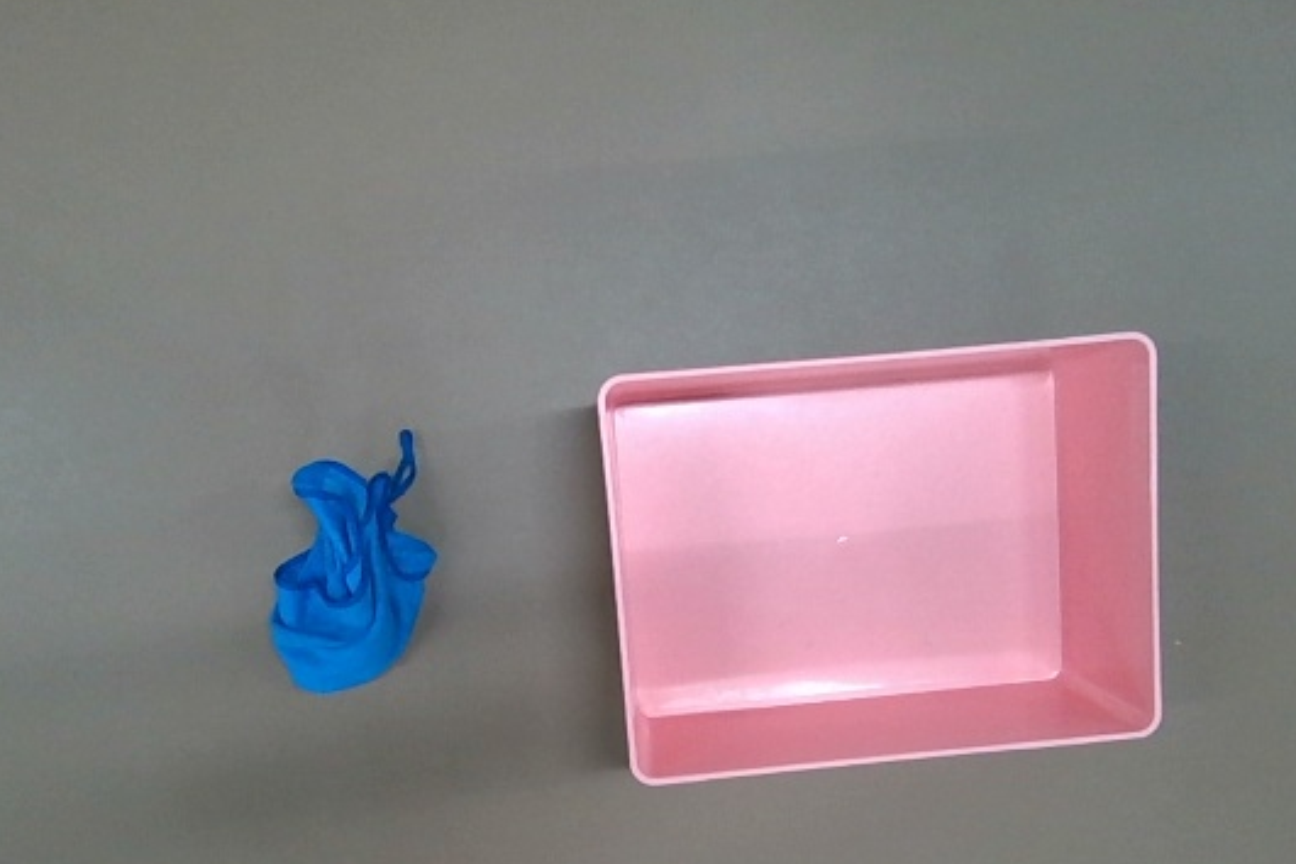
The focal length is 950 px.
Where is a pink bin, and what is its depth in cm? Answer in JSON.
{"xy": [884, 555], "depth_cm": 64.5}
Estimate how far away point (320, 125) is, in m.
0.603
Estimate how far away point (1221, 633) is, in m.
0.658
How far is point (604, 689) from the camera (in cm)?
65.6
